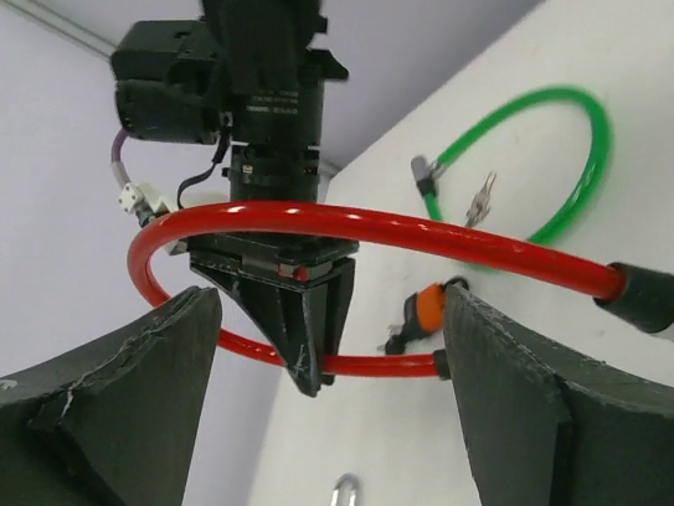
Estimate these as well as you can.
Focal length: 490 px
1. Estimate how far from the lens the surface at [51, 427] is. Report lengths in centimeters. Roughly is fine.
The surface at [51, 427] sits about 6 cm away.
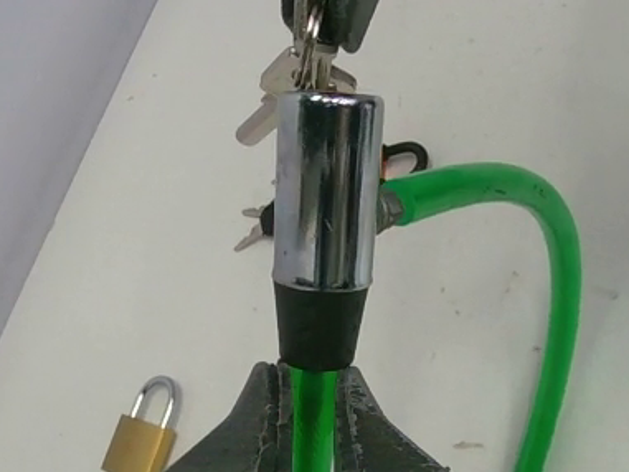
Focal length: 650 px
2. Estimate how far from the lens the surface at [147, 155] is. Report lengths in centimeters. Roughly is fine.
The surface at [147, 155] sits about 58 cm away.
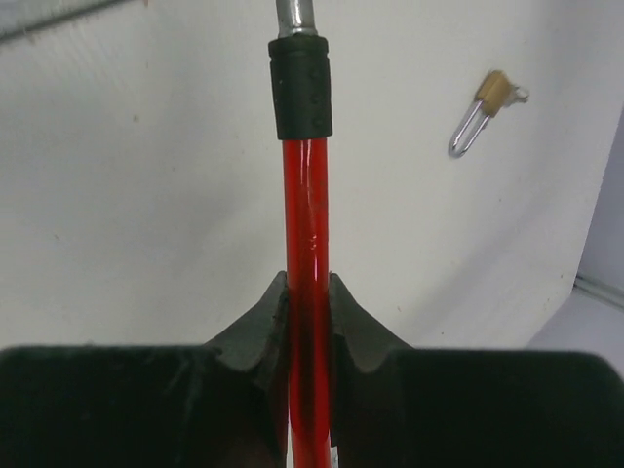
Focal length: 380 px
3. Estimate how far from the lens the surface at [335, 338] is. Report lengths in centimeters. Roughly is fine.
The surface at [335, 338] sits about 8 cm away.
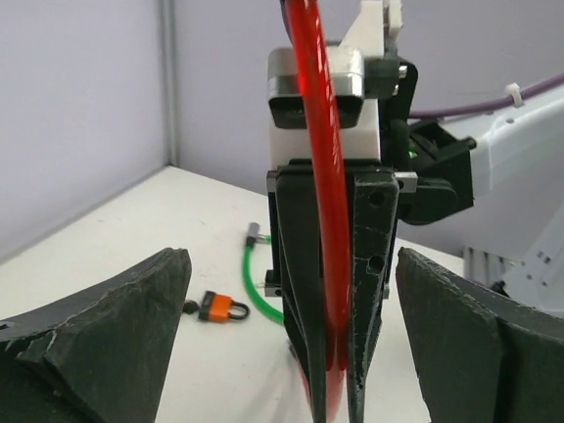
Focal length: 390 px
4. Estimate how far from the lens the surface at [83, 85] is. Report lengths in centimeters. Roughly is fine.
The surface at [83, 85] sits about 69 cm away.
